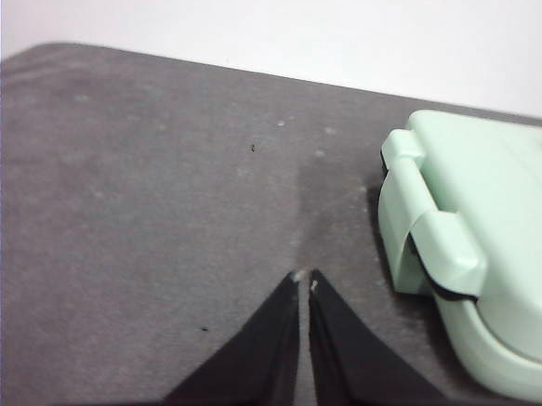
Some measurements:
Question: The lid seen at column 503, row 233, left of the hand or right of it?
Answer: From what I can see, right.

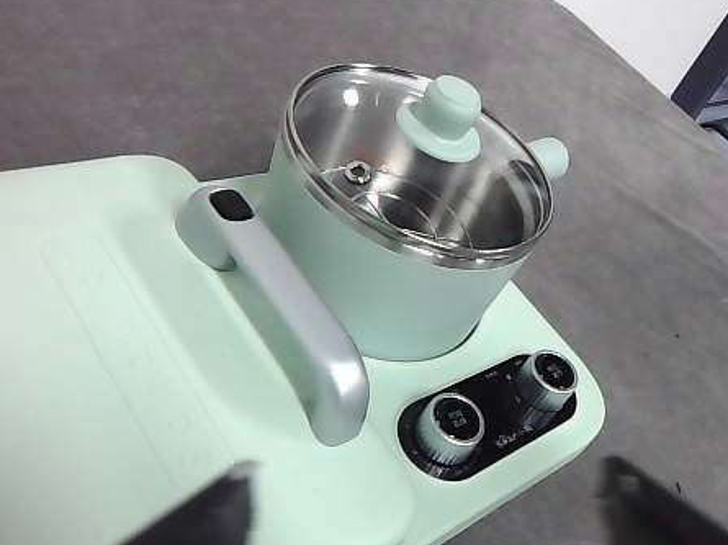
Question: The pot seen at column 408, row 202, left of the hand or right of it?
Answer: From what I can see, left.

